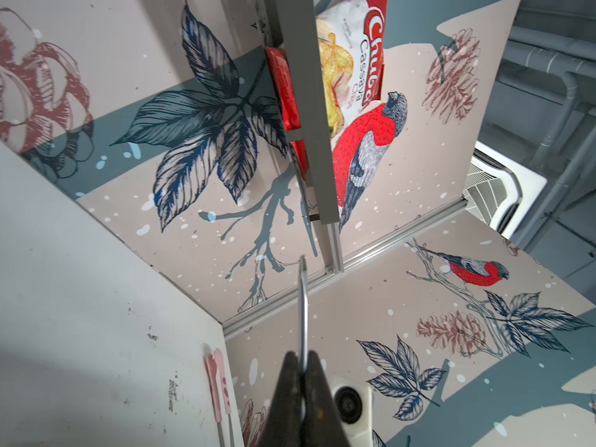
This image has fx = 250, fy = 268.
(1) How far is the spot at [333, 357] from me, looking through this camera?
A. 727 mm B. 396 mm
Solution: A.
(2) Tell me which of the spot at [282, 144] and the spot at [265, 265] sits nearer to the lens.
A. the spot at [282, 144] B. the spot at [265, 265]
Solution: A.
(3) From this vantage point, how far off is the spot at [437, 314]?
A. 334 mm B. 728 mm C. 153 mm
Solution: B.
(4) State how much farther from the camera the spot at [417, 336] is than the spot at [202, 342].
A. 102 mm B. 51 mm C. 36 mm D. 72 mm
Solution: A.
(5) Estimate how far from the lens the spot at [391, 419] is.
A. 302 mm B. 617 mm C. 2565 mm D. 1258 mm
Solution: B.
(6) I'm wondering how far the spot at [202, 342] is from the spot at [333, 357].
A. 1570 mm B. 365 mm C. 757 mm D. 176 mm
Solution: B.
